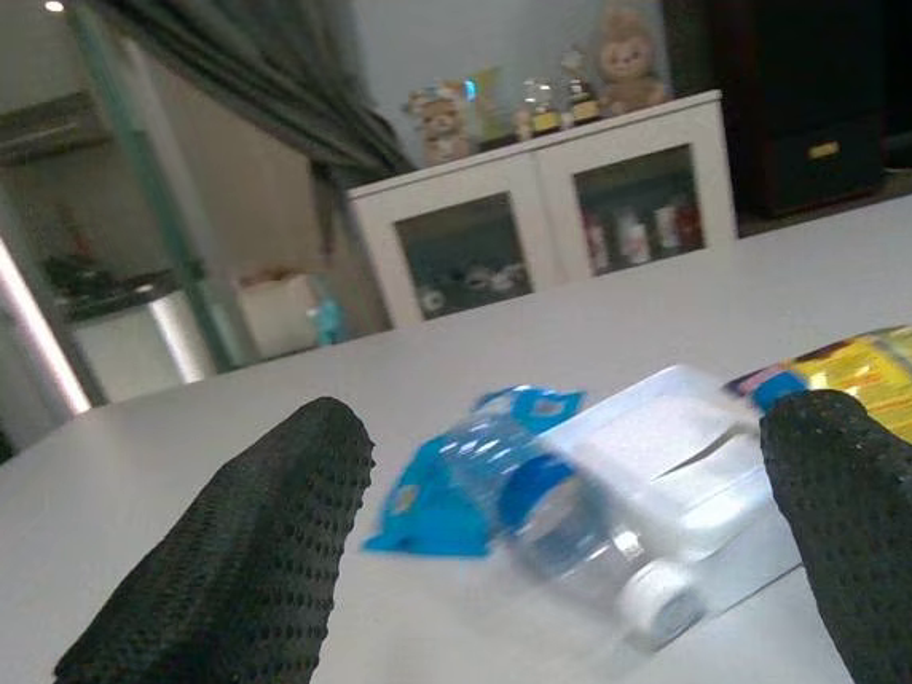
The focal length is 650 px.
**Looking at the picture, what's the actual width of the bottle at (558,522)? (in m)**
about 0.051 meters

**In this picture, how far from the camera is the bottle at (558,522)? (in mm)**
about 290 millimeters

